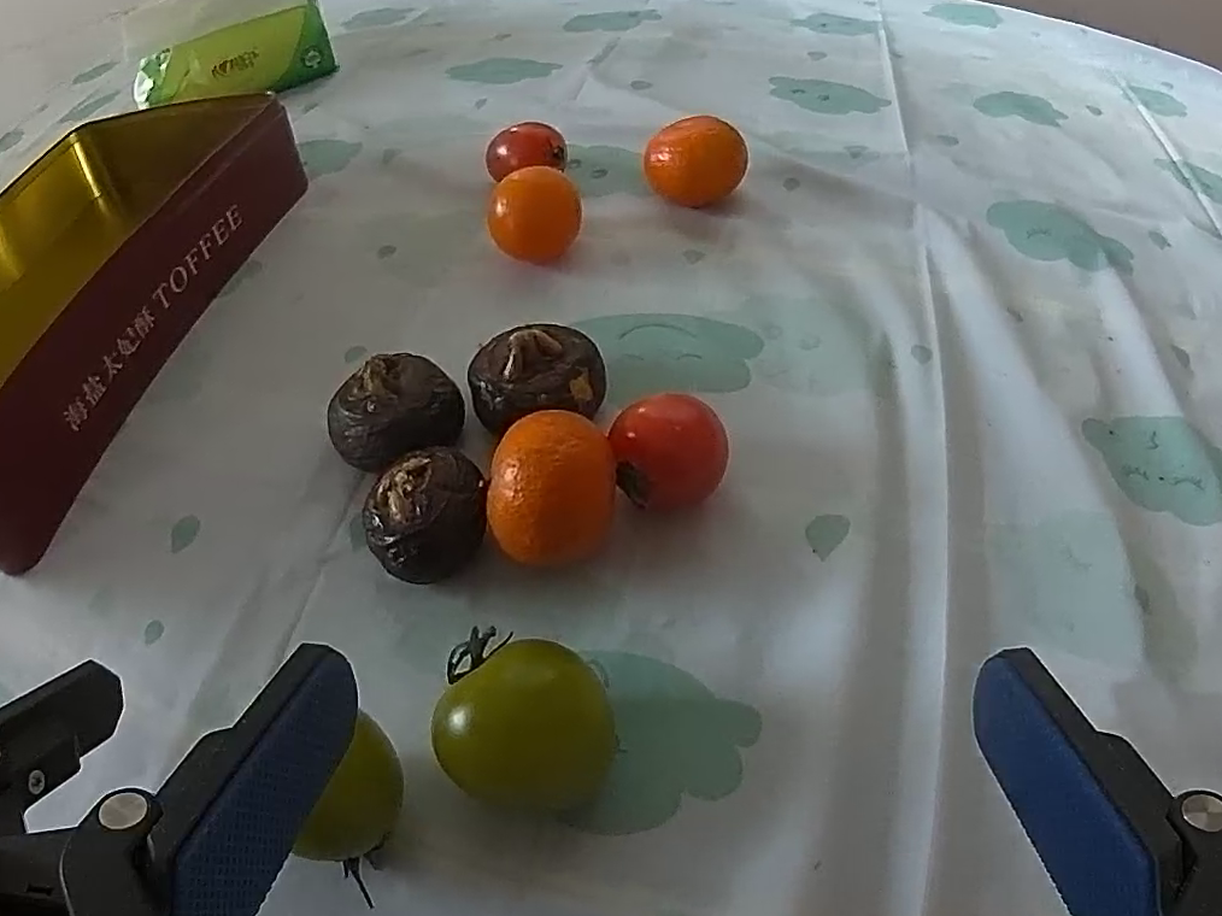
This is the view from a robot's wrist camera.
Depth to the desk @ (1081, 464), please.
It's about 8.0 inches away.

Before I do anything, I need to know how wide one of the fruits is.
Probably around 1.1 inches.

Please tell me the depth of the fruits as seen from the camera.
6.5 inches or so.

